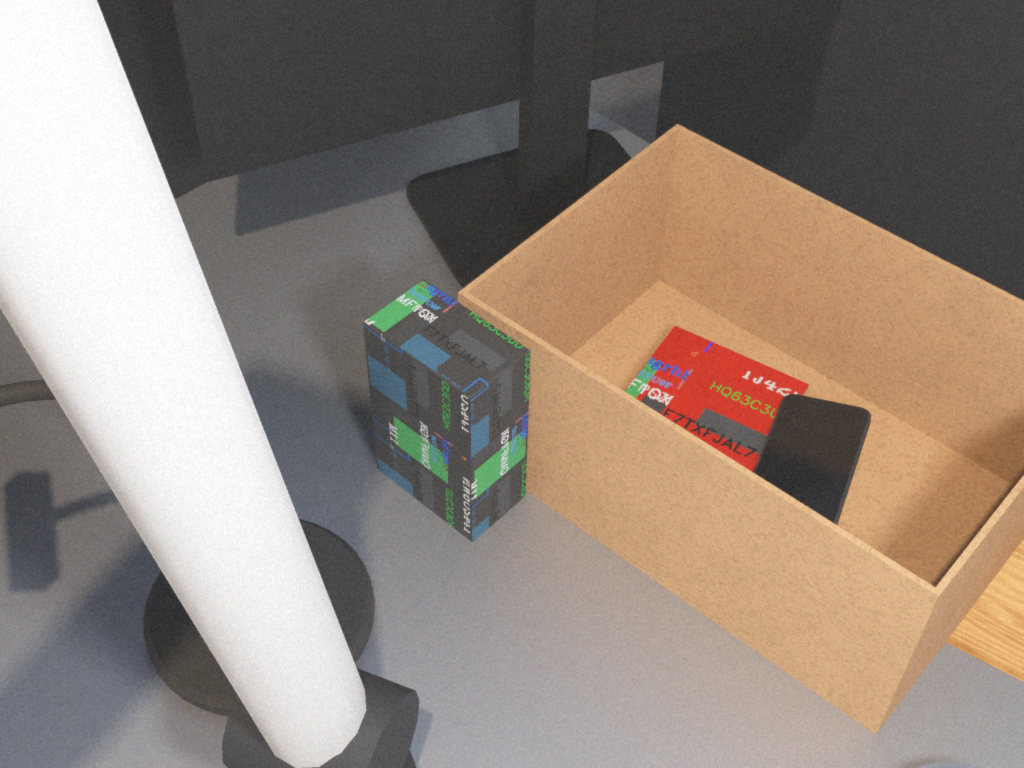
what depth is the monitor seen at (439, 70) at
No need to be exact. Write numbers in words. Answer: one thousand ninety-six millimetres
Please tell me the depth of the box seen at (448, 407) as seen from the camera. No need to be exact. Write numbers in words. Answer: nine hundred eighteen millimetres
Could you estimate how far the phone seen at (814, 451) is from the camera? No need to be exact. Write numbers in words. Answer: one thousand thirty-three millimetres
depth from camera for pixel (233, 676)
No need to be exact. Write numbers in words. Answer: six hundred forty-nine millimetres
